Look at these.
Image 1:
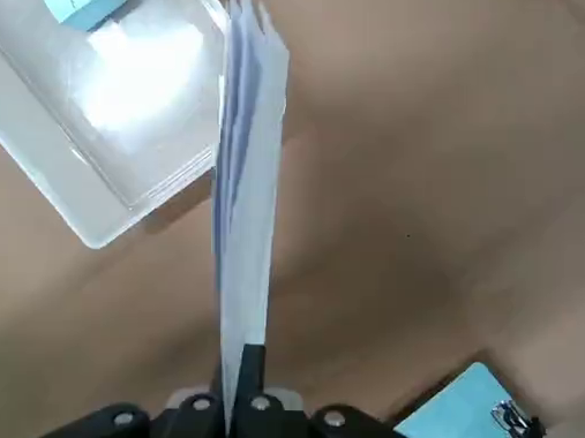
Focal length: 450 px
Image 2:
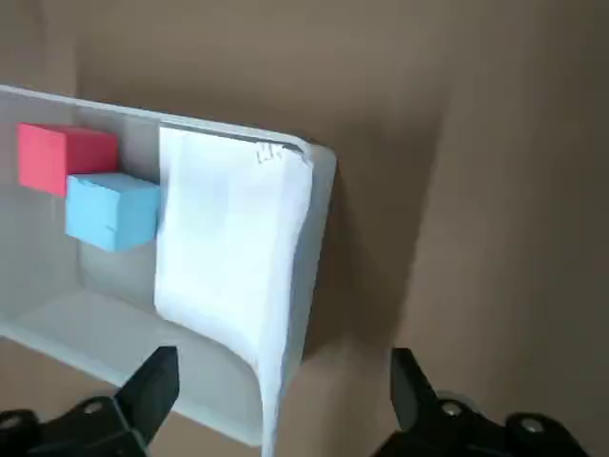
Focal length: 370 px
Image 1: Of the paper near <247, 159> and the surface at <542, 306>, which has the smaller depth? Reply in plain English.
The paper near <247, 159> is in front.
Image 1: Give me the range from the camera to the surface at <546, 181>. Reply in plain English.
It's roughly 51.7 cm from the lens.
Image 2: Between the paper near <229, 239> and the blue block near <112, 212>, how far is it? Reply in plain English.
My estimate is 10.9 cm.
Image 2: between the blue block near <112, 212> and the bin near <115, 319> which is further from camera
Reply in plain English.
The bin.
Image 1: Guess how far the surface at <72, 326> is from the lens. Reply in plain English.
Close to 56.7 cm.
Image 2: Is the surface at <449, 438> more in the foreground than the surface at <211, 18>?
yes
